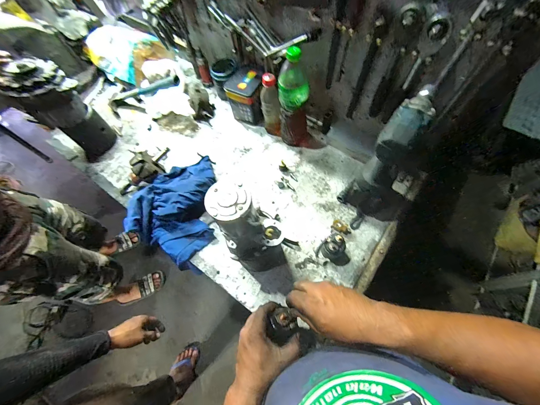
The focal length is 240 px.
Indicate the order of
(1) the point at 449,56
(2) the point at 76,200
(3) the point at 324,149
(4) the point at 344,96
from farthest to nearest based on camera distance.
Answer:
1. (2) the point at 76,200
2. (3) the point at 324,149
3. (4) the point at 344,96
4. (1) the point at 449,56

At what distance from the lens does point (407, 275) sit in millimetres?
1659

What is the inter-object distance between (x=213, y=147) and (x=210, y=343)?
3.702 ft

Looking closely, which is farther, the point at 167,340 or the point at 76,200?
the point at 76,200

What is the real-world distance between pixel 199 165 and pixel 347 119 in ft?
1.492

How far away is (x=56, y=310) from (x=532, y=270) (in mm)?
2450

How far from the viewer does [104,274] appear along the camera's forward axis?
1.007m

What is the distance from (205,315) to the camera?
144.0cm

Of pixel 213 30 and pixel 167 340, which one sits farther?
pixel 167 340

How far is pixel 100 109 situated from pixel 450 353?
46.21 inches

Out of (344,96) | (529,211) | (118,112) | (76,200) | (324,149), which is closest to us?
(344,96)

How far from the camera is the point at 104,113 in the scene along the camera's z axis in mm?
875

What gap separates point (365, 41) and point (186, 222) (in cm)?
58.8

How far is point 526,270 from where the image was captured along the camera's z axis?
107.7cm

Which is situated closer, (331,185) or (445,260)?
(331,185)

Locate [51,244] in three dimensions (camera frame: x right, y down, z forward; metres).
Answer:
(-0.727, 0.139, 0.792)

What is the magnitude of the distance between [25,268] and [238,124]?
0.795 m

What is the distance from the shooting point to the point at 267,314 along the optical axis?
42.9 cm

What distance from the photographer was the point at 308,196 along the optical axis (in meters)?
0.672

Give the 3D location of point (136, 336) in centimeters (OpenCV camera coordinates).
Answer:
(-35.5, 35.8, 63.5)

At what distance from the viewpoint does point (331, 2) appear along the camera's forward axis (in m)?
0.474

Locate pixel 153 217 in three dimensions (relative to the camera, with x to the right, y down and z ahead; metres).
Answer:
(-0.317, 0.040, 0.647)

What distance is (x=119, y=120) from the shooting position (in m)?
0.869
